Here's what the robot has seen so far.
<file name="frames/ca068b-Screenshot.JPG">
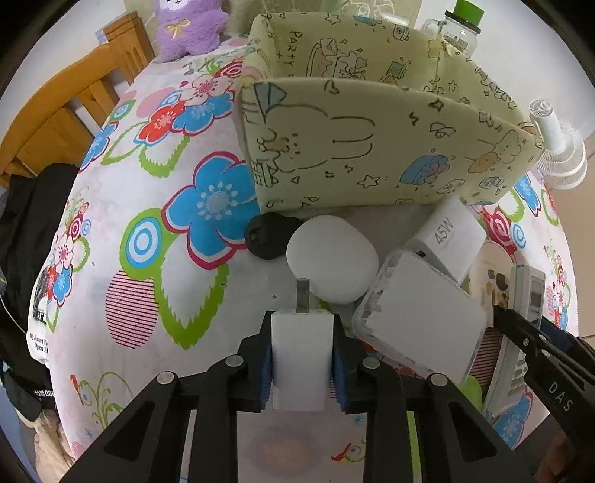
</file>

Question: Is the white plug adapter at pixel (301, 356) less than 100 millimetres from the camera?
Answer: yes

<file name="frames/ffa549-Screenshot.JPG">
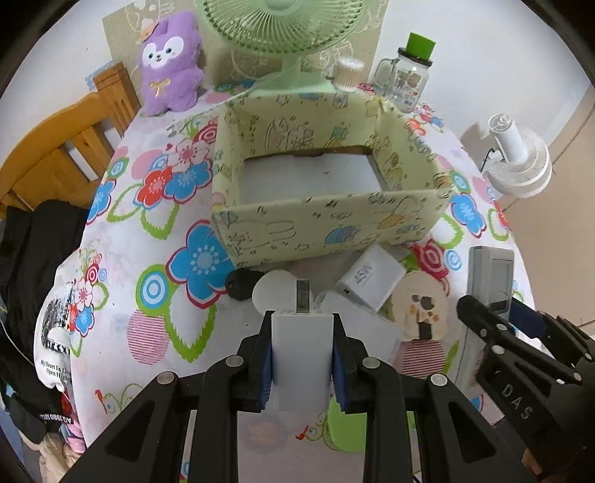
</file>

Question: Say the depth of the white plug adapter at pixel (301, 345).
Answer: 88 millimetres

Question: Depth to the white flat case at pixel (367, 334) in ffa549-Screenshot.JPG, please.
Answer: 175 millimetres

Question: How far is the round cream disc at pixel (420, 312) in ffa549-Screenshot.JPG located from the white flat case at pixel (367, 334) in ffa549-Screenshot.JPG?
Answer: 75 millimetres

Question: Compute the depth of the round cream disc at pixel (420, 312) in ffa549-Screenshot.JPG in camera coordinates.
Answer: 207 millimetres

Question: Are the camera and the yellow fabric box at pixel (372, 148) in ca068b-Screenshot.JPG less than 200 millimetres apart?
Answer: yes

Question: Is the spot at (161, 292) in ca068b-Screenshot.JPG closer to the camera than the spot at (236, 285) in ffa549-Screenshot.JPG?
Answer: yes

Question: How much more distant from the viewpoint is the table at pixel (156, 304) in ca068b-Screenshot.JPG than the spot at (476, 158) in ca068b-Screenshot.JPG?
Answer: 40 millimetres

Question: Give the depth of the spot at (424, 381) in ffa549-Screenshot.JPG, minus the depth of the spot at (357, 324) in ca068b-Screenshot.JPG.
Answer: -44 millimetres

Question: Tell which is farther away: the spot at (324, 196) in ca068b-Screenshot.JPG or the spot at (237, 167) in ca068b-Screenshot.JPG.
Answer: the spot at (237, 167) in ca068b-Screenshot.JPG

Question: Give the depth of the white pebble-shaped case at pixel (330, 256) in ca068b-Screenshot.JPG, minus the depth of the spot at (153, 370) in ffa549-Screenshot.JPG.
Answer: -45 millimetres

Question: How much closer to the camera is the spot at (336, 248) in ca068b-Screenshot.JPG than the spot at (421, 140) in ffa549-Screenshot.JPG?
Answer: 51 millimetres

